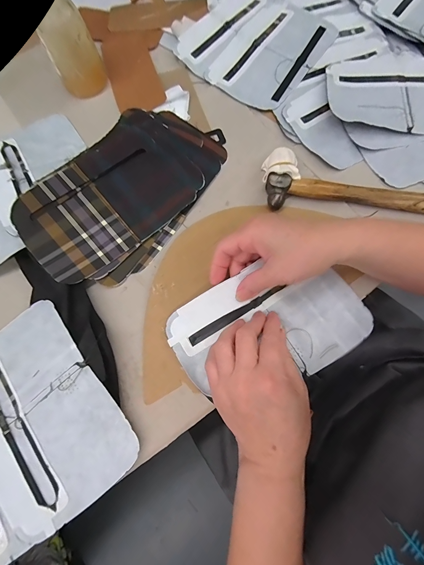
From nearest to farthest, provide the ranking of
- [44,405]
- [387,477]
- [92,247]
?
1. [387,477]
2. [44,405]
3. [92,247]

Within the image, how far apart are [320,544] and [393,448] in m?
0.092

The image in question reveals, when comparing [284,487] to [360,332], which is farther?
[360,332]

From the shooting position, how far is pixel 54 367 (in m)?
0.275

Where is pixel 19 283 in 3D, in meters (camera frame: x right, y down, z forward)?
(-0.220, 0.002, 0.316)

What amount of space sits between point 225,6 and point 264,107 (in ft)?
0.664

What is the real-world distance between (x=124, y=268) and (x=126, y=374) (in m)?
0.117

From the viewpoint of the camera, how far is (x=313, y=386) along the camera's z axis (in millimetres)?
443

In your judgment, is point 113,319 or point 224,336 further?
point 113,319

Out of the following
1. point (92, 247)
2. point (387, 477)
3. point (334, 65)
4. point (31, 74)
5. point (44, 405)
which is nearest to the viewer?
point (387, 477)

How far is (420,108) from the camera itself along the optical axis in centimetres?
36.2

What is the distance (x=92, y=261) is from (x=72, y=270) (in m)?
0.023

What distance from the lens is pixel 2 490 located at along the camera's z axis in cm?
25.3

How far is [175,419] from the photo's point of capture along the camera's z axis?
27.4 centimetres

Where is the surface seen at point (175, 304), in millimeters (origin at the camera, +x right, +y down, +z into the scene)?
(-40, 25, 304)

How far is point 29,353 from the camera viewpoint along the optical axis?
286 mm

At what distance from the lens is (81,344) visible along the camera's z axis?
0.909 feet

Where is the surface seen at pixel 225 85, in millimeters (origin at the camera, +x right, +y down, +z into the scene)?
(20, -288, 403)

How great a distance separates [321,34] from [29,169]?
46.6 centimetres

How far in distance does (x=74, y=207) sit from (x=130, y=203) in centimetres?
6.3

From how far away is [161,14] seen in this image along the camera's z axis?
450 mm

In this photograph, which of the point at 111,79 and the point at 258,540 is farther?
the point at 111,79

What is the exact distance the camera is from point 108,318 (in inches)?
12.02
